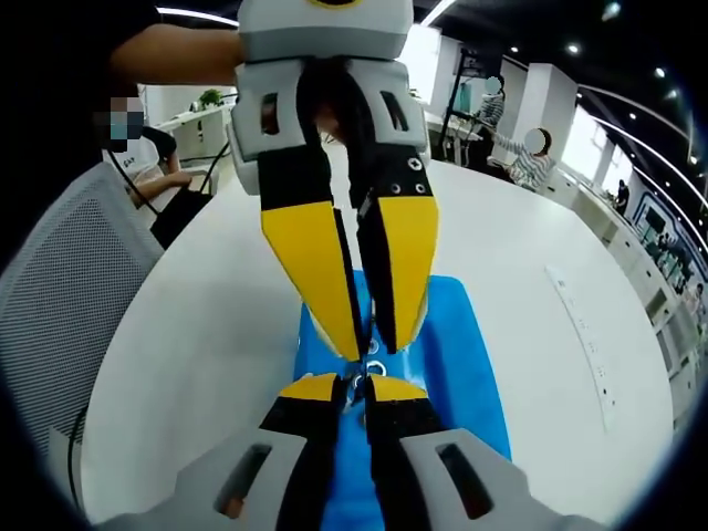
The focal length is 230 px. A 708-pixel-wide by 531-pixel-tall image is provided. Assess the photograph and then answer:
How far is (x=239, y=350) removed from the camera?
0.167 m

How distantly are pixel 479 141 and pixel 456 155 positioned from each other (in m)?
0.293

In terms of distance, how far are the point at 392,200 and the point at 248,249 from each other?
0.229 metres

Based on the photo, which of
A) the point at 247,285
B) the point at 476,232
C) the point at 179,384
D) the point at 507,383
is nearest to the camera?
the point at 179,384

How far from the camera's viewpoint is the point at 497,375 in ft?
0.563

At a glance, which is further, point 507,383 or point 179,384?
point 507,383

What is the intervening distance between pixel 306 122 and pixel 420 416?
0.371 feet

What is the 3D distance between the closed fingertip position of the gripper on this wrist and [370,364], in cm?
4.5

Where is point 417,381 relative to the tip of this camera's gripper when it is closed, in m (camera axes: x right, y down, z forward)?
(0.045, 0.025, 0.039)

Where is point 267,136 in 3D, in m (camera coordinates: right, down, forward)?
(-0.030, -0.045, 0.066)

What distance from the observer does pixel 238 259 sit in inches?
9.45

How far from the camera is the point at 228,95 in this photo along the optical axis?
99.96 inches

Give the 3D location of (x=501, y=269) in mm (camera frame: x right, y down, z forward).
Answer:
(205, -2, 284)

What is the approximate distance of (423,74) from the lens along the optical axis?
2.728m

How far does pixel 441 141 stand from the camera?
1.608 m

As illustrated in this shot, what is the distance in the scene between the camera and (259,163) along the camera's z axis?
0.211 ft

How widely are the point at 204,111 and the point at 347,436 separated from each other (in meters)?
3.795

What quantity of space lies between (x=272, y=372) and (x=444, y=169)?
24.46 inches

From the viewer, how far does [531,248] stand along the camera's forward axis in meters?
0.343

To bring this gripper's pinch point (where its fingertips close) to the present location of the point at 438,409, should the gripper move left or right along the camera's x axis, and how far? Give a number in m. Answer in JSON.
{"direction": "right", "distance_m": 0.059}

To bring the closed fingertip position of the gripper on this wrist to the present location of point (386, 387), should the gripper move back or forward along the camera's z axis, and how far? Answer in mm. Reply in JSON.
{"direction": "back", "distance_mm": 35}

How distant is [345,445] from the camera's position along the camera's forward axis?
0.406 ft

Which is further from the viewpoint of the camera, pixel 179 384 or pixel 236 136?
pixel 179 384

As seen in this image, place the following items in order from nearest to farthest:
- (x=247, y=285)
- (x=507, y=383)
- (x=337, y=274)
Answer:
(x=337, y=274), (x=507, y=383), (x=247, y=285)

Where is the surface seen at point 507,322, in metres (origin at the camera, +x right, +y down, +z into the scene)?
(0.169, 0.058, 0.217)

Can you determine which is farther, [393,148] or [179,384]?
[179,384]

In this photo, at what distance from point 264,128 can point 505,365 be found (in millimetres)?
252
